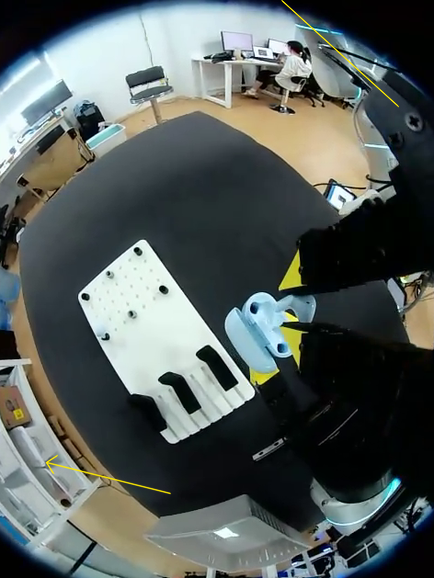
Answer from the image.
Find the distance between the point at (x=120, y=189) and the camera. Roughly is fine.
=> 34 cm
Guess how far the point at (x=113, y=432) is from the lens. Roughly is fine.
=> 23 cm
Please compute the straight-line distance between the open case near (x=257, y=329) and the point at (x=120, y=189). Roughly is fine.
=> 39 cm
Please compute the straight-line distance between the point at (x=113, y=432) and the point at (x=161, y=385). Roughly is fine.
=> 15 cm
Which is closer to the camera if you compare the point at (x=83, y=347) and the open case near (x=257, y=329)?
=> the open case near (x=257, y=329)
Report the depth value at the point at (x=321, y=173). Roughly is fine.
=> 113 cm
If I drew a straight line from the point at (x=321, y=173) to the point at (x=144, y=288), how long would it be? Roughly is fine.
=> 153 cm
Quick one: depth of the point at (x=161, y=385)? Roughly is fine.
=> 25 cm
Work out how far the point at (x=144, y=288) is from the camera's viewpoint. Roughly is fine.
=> 28 cm
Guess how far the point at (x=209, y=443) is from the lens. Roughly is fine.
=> 23 cm
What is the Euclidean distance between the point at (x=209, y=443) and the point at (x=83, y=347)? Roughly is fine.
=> 26 cm
